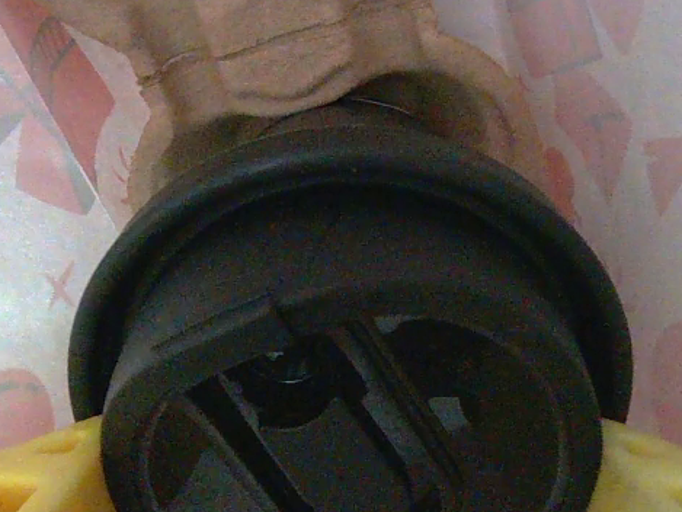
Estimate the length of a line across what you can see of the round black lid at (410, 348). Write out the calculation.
Actual size ≈ 8.5 cm
Edges: (71, 348), (628, 348)
Size in the image = 628 − 71 = 557 px
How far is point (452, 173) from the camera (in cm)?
7.4
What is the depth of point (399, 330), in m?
0.074
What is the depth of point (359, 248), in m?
0.069
